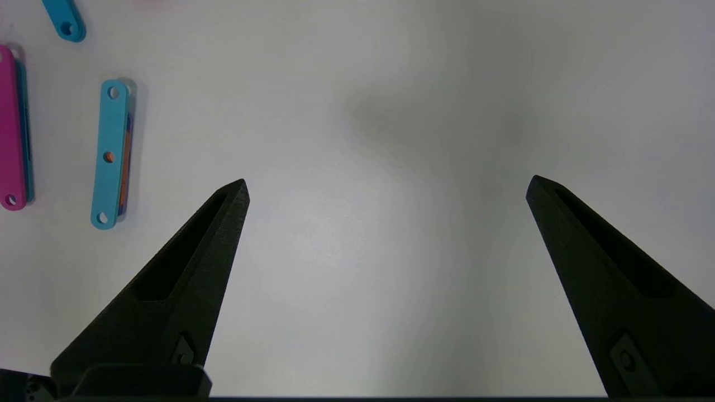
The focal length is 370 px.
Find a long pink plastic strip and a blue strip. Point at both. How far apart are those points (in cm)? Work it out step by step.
Long pink plastic strip: at (13, 197), depth ≈ 30.5 cm
Blue strip: at (113, 106), depth ≈ 27.8 cm
Gap in the image plane ≈ 12.3 cm
Depth gap = 30.5 - 27.8 = 2.7 cm
Straight-line distance = sqrt(gap in the image plane^2 + depth gap^2) = sqrt(12.3^2 + 2.7^2) = 12.6 cm
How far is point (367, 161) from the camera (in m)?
0.287
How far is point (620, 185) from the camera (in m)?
0.281
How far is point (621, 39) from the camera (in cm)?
26.6
